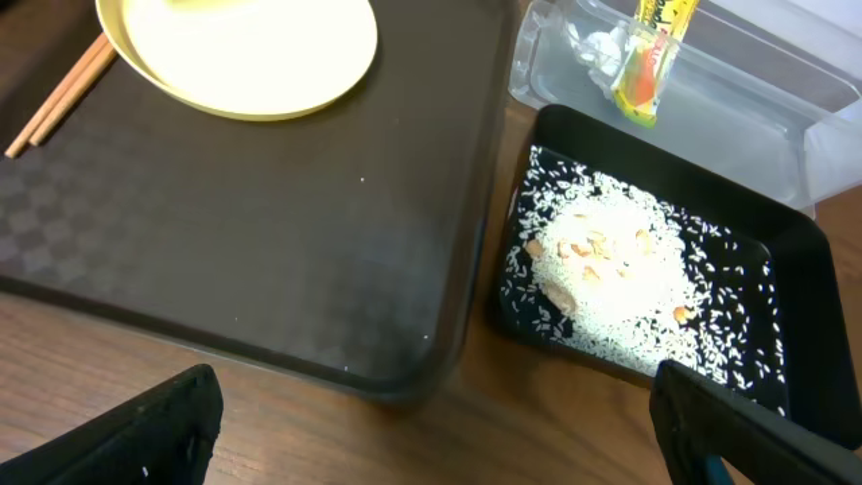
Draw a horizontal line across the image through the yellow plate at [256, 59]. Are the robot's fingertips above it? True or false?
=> False.
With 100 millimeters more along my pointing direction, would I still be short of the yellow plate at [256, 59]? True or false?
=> true
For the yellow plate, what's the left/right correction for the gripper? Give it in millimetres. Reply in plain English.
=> Relative to the jaws, the side-to-side position of the yellow plate is 130 millimeters to the left.
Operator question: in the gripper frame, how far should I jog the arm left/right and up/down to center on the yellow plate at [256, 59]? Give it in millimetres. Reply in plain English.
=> The sideways and vertical offset from the gripper's axis to the yellow plate at [256, 59] is 130 millimeters to the left and 59 millimeters up.
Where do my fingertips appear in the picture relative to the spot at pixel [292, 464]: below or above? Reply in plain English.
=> In the picture, the fingertips are above the spot at pixel [292, 464].
